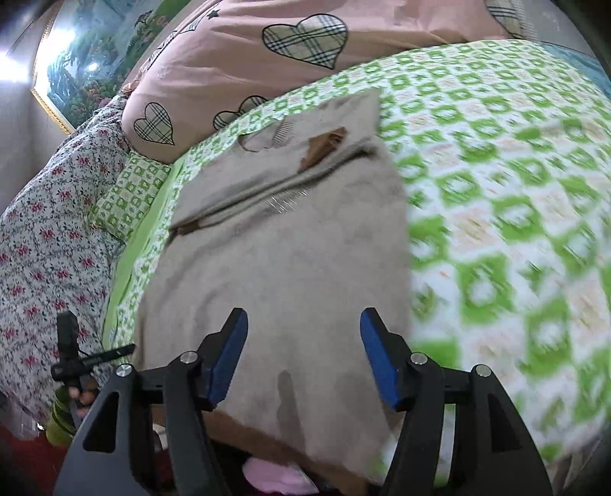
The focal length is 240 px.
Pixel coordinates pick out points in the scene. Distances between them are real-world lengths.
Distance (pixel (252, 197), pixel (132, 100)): 81.4 cm
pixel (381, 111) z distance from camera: 31.8 cm
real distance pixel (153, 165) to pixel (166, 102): 29.2 cm
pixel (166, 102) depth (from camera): 56.7 cm
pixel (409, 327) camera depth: 14.1 cm
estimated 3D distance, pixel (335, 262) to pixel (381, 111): 28.0 cm
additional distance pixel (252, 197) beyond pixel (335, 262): 15.4 cm
